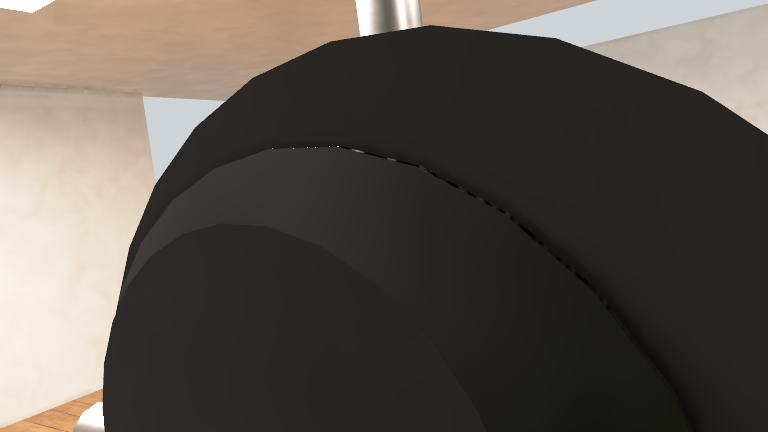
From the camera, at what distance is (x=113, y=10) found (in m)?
4.272

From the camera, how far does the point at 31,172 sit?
6.199 meters

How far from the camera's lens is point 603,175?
9.32 inches

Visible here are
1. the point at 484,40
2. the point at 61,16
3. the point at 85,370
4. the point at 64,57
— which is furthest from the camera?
the point at 85,370

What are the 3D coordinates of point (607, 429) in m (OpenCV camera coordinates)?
(0.095, 0.090, 0.244)

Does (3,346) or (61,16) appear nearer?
(61,16)

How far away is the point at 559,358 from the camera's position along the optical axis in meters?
0.251

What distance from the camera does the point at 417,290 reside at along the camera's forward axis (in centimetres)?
28.7

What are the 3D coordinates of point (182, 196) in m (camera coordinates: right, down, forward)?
(-0.133, -0.013, 0.379)

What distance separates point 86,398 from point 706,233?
7336mm

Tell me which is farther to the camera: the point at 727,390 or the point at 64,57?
the point at 64,57

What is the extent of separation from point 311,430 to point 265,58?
645.6 centimetres

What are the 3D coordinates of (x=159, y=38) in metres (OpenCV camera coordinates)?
(-2.000, -1.581, 5.122)

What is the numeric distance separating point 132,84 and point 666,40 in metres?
6.998

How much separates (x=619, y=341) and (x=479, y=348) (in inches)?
2.51

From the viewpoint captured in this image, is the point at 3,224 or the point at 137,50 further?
the point at 3,224

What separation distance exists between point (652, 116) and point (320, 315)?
0.197 meters

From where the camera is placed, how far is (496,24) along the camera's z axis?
6208 mm

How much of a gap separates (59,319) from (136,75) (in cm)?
282.4

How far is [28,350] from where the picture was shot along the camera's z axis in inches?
238.03

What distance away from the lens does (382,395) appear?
0.308 meters

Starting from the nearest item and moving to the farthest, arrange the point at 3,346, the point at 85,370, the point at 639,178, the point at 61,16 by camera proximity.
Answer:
the point at 639,178, the point at 61,16, the point at 3,346, the point at 85,370

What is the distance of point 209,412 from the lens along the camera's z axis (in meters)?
0.392
